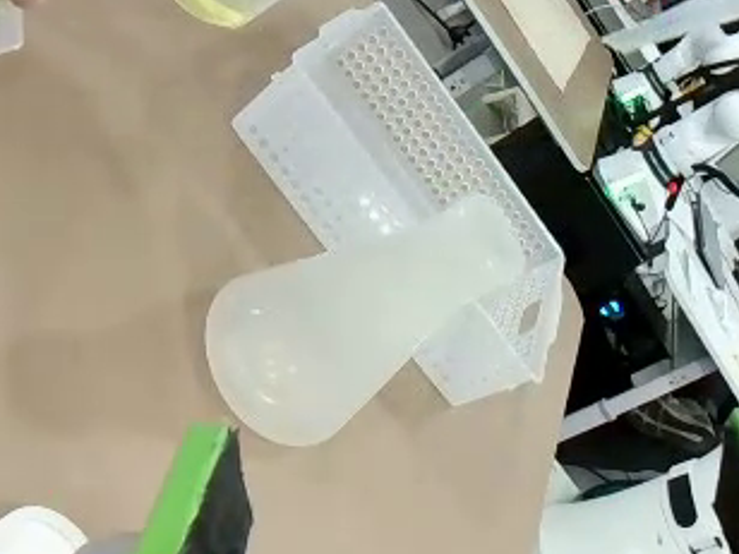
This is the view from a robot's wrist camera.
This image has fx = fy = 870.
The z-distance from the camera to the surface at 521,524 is 63.8 cm.
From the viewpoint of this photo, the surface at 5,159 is 40.3 cm away.
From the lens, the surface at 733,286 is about 239.4 cm away.
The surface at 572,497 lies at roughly 99.6 cm from the camera.
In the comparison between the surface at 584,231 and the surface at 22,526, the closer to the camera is the surface at 22,526.
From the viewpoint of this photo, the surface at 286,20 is 72.2 cm away.
